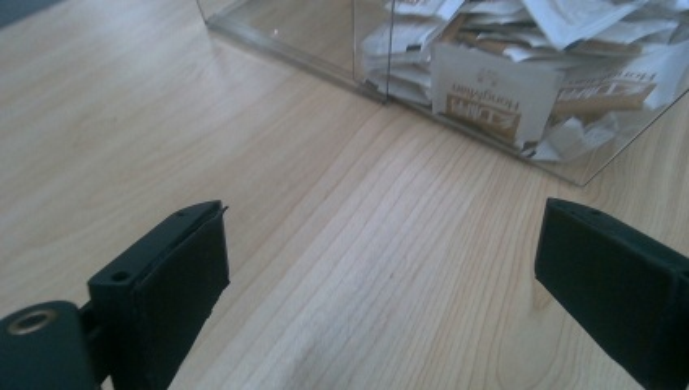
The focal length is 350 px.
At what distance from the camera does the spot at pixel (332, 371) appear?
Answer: 0.153 metres
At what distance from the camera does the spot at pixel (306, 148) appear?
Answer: 0.224 metres
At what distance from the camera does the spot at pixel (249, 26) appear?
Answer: 0.303 metres
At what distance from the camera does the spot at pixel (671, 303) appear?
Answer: 0.061 metres
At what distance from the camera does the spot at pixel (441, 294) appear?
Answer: 0.170 metres
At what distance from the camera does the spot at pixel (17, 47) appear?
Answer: 0.295 metres
